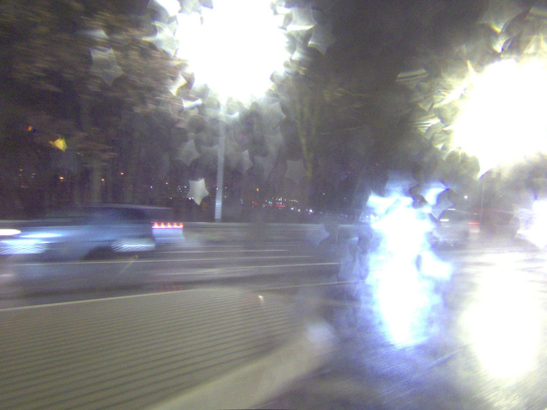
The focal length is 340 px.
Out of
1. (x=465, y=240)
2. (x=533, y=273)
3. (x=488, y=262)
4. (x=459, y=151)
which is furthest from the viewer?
(x=459, y=151)

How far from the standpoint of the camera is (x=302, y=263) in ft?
27.8

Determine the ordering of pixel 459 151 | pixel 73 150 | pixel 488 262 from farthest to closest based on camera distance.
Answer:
pixel 459 151
pixel 73 150
pixel 488 262

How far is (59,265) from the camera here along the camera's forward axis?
8.43 m

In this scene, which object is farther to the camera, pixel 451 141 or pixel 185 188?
pixel 451 141

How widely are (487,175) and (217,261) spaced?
83.4 feet

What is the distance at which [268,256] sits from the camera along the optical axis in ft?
30.0

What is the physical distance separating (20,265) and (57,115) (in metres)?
10.9

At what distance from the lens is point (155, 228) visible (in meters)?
9.48

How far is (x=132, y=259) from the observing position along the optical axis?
901 centimetres

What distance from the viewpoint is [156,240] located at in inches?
374

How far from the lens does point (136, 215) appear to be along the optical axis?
939cm

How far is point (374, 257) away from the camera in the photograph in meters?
9.95

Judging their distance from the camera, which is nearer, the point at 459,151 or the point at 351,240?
the point at 351,240

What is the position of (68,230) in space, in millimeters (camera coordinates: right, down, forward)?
(-5368, 652, 8555)

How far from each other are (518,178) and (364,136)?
18159mm

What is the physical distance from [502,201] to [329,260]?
94.0 ft

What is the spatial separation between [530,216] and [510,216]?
15.2 ft

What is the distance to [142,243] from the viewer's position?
9.31 m

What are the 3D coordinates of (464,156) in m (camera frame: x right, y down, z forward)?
(13.14, -3.19, 23.90)

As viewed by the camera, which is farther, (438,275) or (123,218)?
(123,218)

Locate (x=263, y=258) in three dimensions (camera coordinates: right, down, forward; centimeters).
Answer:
(-29, 138, 906)

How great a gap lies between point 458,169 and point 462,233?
71.7 feet
